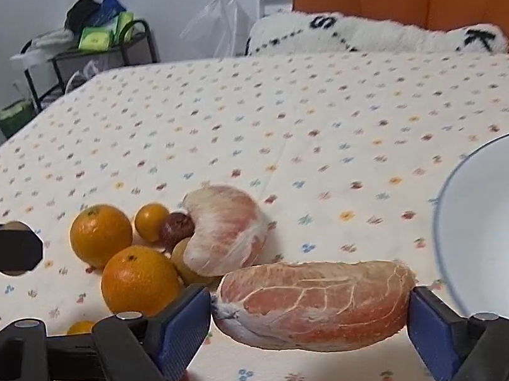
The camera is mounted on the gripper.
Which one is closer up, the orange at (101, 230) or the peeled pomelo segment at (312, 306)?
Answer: peeled pomelo segment
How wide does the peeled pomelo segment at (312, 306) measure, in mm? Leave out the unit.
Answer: 26
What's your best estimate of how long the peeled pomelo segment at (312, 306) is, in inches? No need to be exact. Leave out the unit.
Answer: 2
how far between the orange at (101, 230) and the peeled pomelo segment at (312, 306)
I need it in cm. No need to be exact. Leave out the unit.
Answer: 17
